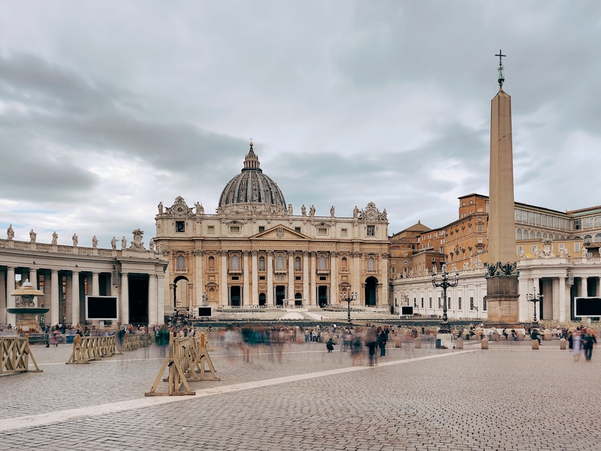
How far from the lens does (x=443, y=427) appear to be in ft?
34.2

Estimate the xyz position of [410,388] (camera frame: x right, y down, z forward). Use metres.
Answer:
(2.83, 4.20, 15.03)

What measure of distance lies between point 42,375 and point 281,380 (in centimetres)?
757

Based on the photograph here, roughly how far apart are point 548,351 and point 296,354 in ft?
39.0

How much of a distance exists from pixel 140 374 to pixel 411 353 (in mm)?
13154

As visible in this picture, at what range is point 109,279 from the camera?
54312 mm

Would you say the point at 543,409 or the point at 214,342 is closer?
the point at 543,409

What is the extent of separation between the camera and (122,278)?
52.5m

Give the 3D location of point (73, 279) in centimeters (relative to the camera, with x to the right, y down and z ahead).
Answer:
(-1928, 462, 4959)

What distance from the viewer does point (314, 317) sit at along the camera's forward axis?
69.3 m

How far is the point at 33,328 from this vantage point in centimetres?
3453

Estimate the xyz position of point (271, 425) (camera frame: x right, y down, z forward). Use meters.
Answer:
(-0.52, 3.62, 10.57)

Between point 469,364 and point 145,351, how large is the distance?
15.3 metres

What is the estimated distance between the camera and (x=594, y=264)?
55125mm

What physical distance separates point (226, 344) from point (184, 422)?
17192 millimetres

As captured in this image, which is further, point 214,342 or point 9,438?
point 214,342

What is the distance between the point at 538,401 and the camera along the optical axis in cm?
1307

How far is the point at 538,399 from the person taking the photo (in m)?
13.3

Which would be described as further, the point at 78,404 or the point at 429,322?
the point at 429,322

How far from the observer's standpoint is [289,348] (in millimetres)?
29938

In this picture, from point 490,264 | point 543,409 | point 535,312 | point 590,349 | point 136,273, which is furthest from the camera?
point 136,273

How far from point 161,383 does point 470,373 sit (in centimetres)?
949

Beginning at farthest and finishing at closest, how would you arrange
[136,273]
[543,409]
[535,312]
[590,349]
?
[136,273]
[535,312]
[590,349]
[543,409]
